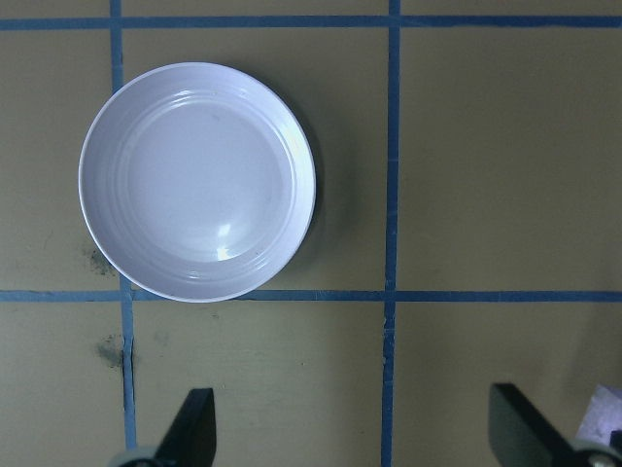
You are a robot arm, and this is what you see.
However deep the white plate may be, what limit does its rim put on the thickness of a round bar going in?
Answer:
0.191 metres
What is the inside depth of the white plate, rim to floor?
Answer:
0.023 metres
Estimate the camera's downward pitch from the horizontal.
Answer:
85 deg
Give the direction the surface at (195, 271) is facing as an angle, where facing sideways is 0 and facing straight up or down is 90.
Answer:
68 deg
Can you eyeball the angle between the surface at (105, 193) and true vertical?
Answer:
56 deg
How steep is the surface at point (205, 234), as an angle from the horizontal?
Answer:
0 deg
